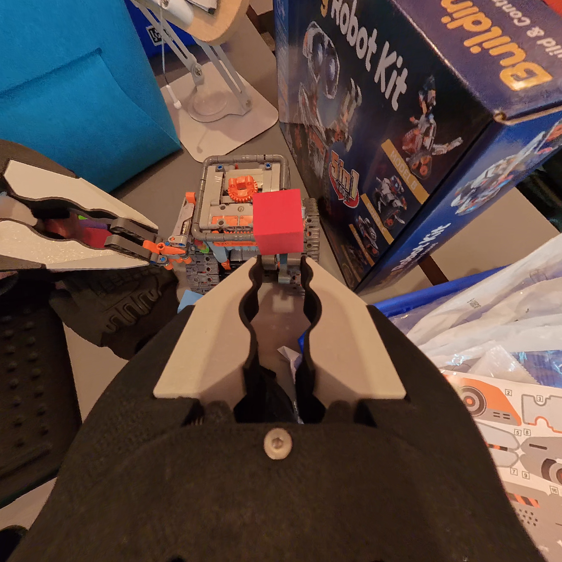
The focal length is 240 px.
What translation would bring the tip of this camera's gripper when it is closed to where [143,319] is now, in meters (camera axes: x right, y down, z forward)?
(-0.174, 0.064, 0.146)

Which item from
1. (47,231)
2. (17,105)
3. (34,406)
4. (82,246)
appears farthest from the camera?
(34,406)

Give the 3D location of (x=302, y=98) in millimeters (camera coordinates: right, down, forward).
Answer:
(23, -199, 257)

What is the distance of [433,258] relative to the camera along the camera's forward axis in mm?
304

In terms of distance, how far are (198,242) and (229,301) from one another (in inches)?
6.22

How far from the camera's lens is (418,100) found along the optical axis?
0.377ft

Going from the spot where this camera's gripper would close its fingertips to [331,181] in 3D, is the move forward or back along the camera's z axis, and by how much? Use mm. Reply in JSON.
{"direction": "forward", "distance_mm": 91}

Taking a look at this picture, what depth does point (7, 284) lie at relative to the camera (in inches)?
10.15

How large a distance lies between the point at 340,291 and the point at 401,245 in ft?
0.300

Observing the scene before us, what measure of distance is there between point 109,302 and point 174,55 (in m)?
0.544

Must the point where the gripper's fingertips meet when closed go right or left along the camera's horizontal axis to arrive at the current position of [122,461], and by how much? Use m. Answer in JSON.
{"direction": "left", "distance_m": 0.034}

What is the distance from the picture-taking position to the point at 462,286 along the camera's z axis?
0.193 m

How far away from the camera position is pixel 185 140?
0.408 metres

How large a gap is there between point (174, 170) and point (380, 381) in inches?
17.35

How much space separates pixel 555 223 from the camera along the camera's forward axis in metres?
1.191

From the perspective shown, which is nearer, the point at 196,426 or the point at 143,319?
the point at 196,426

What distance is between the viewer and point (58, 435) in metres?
0.260

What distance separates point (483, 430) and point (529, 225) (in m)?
0.282

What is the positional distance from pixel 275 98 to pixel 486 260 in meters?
0.427

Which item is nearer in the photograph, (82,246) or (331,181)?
(82,246)

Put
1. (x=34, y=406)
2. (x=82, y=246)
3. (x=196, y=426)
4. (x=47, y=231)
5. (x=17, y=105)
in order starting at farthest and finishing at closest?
(x=34, y=406), (x=17, y=105), (x=47, y=231), (x=82, y=246), (x=196, y=426)

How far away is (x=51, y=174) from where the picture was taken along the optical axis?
177 mm

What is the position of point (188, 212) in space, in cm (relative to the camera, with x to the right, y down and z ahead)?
(-9.1, -6.7, 23.1)

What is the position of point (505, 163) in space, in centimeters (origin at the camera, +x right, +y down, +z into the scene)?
(10.0, -5.2, 10.5)

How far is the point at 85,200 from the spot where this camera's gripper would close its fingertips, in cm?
16.1

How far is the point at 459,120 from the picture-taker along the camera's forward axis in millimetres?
99
